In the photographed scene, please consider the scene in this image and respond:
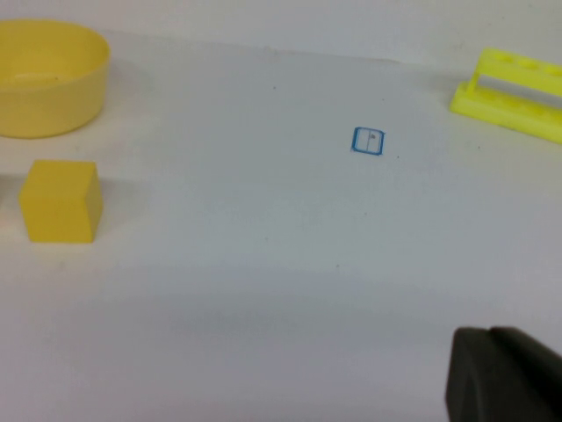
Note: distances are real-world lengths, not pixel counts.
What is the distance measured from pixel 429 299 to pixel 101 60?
0.32 metres

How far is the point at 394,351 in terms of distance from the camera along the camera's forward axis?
0.29 meters

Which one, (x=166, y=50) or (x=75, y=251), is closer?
(x=75, y=251)

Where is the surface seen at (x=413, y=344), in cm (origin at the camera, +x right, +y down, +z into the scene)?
(7.9, 7.2, 29.9)

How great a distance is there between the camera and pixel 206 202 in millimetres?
371

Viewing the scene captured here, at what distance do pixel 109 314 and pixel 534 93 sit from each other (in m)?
0.45

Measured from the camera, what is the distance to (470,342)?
0.345 ft

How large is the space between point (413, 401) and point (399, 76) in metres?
0.37

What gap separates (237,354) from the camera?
0.28 metres

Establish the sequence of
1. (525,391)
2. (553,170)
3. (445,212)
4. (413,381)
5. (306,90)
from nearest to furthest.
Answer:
(525,391) < (413,381) < (445,212) < (553,170) < (306,90)

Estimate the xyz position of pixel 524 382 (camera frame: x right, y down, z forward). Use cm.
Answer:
(4.2, 2.8, 9.0)

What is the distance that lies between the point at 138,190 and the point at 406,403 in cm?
22.3

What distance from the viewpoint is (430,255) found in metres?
0.35

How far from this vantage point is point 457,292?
0.33 metres

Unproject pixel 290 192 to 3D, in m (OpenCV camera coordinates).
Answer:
(0.012, -0.018, 0.388)

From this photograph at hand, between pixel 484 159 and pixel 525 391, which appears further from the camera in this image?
pixel 484 159

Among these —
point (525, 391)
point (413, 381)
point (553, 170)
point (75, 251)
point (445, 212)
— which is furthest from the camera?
point (553, 170)

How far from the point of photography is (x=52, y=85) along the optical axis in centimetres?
37.2

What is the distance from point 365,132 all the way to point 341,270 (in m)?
0.17

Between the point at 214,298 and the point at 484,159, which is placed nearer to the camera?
the point at 214,298

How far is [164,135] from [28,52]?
0.14 m

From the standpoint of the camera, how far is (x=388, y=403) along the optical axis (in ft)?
0.89

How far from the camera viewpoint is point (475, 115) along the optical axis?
19.26 inches
